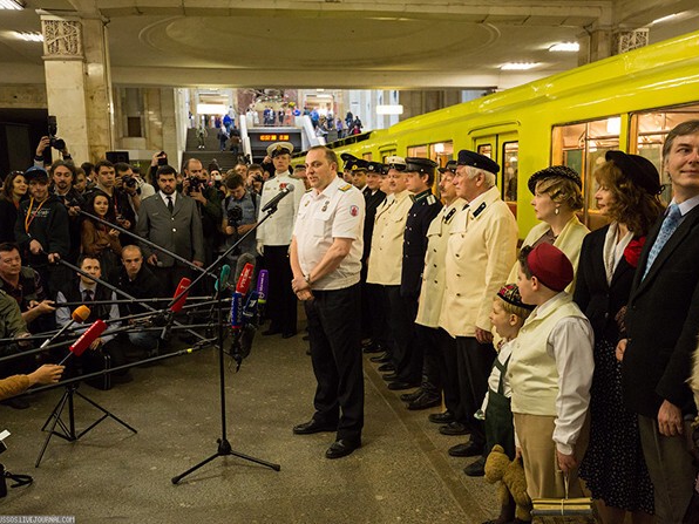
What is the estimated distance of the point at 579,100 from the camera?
416 cm

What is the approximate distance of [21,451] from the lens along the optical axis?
3925 millimetres

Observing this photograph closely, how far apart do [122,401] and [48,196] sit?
7.16ft

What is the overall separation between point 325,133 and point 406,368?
30358 mm

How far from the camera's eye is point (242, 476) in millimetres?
3539

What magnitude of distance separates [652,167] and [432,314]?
2006 millimetres

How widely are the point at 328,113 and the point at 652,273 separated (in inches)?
1854

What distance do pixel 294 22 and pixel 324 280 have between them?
953cm

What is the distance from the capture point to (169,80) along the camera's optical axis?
1659 centimetres

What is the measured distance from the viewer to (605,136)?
12.9 ft

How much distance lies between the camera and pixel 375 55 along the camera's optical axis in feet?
50.7

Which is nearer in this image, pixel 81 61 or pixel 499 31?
pixel 81 61

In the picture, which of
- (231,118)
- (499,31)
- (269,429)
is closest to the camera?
(269,429)

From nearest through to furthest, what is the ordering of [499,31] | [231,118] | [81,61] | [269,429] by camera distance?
[269,429], [81,61], [499,31], [231,118]

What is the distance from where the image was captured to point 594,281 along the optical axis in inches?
103

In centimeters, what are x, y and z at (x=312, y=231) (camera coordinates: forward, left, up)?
(389, 24, 20)

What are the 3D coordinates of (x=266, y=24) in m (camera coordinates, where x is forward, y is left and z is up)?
(12.04, 1.69, 4.88)

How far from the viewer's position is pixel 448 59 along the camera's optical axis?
613 inches

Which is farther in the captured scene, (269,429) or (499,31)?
(499,31)

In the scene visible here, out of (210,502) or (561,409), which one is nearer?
(561,409)

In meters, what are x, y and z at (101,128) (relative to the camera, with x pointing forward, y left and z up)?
(9.13, 3.85, 2.07)

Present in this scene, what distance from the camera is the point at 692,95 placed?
3.10 meters

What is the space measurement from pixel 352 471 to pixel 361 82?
15120mm
